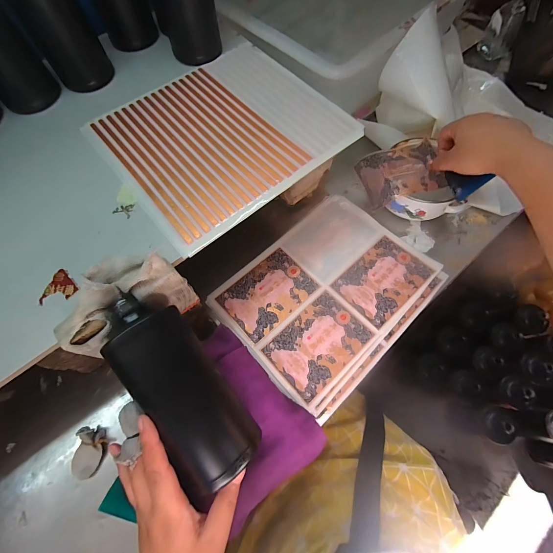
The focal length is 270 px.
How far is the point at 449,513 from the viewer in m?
0.352

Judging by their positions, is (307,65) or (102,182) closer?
(307,65)

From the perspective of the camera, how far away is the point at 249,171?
0.353m

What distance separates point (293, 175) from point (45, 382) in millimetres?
433

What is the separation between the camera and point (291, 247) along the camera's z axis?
17.90 inches

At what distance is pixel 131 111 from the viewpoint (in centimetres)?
40.0

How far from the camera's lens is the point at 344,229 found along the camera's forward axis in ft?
1.507

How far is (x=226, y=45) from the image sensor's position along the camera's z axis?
0.454 metres

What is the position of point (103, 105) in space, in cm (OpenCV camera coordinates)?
(-27.7, -27.3, 43.6)

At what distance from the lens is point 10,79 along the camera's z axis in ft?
1.215

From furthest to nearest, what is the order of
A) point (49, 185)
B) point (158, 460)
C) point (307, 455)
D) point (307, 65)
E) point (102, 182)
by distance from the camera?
point (102, 182) → point (49, 185) → point (307, 65) → point (307, 455) → point (158, 460)

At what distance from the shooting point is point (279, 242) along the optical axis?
1.525 feet

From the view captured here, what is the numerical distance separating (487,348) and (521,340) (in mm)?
76

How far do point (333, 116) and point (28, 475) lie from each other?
23.89 inches

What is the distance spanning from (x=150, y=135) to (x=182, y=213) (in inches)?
5.62

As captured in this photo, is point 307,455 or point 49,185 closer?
point 307,455

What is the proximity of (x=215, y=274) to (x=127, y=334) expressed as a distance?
7.60 inches

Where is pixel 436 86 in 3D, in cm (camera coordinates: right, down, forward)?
(25.1, -29.8, 42.7)

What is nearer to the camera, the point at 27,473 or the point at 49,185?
the point at 27,473

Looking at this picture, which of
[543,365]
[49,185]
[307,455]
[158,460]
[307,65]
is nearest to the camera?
[158,460]

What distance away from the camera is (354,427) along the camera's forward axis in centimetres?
41.8

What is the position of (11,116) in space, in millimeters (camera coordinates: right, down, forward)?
(-387, -234, 398)

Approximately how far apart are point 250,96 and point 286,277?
0.277m
